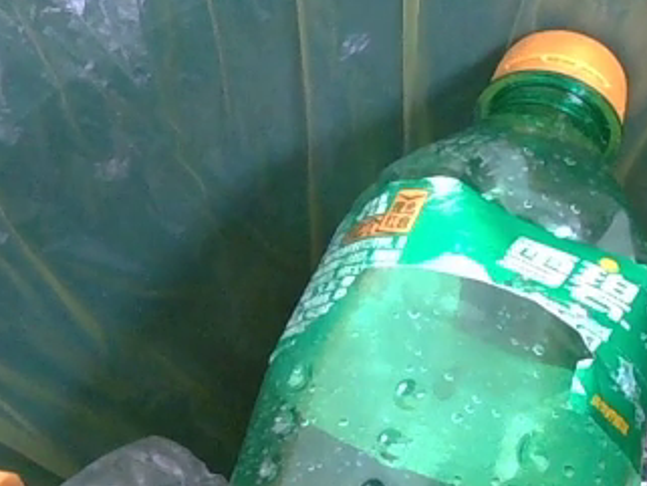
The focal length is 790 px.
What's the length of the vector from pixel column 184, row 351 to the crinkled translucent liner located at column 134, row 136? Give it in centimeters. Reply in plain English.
~6.5cm
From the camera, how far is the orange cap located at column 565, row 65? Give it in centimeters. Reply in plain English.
About 15.9cm from the camera.
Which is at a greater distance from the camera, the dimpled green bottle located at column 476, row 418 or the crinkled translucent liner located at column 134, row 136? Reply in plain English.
The crinkled translucent liner, it's more distant.
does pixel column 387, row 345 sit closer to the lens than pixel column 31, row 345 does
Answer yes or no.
Yes.
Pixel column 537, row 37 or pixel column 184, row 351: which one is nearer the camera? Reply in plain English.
Should be pixel column 537, row 37.
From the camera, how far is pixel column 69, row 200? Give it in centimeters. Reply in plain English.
Somewhere near 17.8cm.
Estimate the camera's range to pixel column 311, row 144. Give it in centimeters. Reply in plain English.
Pixel column 311, row 144 sits about 19.8cm away.
